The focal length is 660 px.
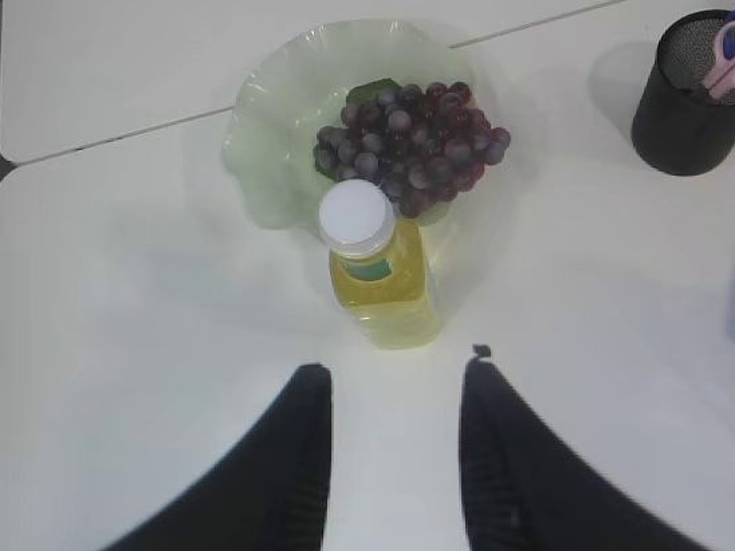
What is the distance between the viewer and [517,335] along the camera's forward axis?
51.6 centimetres

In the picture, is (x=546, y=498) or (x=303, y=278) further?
(x=303, y=278)

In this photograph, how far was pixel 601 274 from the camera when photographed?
0.518 meters

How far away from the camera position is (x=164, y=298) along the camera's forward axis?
1.927 feet

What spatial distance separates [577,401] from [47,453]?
0.426 meters

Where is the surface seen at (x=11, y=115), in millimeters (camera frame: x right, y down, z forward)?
(-369, -166, 690)

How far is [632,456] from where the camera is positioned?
1.551 ft

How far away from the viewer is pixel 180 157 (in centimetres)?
63.3

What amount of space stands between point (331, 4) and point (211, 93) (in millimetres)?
152

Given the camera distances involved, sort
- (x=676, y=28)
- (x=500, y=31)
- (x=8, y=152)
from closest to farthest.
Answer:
(x=676, y=28) → (x=500, y=31) → (x=8, y=152)

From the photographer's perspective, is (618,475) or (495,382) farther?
(618,475)

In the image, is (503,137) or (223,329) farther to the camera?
(223,329)

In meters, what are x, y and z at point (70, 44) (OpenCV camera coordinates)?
(-0.319, -0.248, 0.708)

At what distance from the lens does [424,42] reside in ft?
1.838

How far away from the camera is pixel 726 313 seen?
19.33 inches

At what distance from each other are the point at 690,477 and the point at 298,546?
453mm

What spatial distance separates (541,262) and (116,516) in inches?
15.33

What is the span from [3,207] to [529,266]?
1.651 feet

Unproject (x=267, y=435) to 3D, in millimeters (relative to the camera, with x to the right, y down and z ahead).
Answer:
(-14, 22, 93)

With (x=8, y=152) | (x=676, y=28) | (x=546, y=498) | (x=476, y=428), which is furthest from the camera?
(x=8, y=152)

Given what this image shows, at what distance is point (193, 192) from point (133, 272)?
90 millimetres

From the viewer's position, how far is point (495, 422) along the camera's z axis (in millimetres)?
95

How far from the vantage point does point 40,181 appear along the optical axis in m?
0.655
